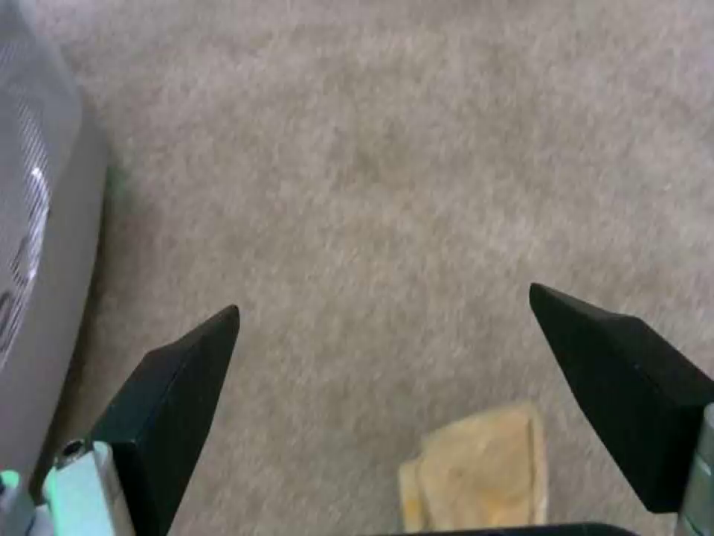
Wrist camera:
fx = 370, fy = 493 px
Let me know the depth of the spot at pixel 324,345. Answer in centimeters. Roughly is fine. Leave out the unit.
24
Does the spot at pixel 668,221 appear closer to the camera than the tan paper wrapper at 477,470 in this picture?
no
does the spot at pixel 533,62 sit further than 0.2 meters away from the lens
yes
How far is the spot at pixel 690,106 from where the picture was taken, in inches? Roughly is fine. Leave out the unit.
12
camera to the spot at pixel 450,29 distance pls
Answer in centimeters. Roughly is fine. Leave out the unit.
36
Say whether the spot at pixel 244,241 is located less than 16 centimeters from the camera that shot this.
no
